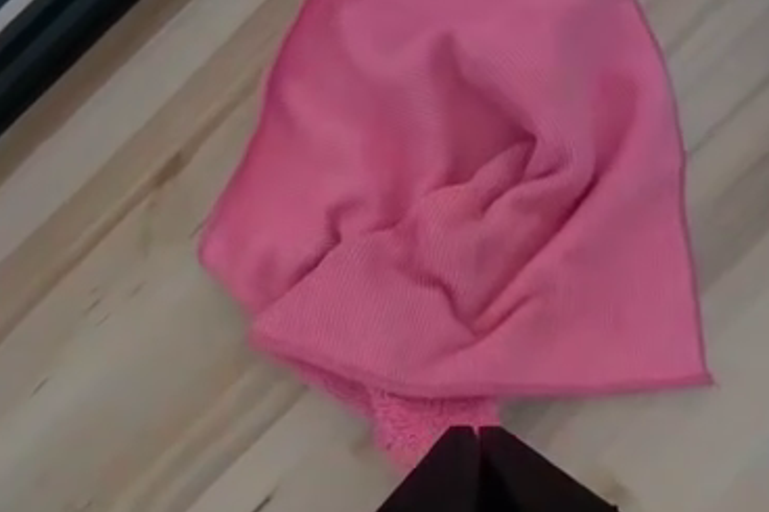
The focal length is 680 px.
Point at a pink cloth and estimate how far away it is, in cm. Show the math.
Location: (477, 197)
Endpoints: (201, 237), (685, 182)
Apparent size = sqrt((685 - 201)^2 + (237 - 182)^2) = 487 px
Physical size: about 21.3 cm
Distance from the camera = focal length * physical size / apparent size = 680 * 21.3 / 487 = 29.7 cm
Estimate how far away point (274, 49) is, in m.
0.300
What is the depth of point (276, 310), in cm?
27.9
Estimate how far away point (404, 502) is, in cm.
7.7
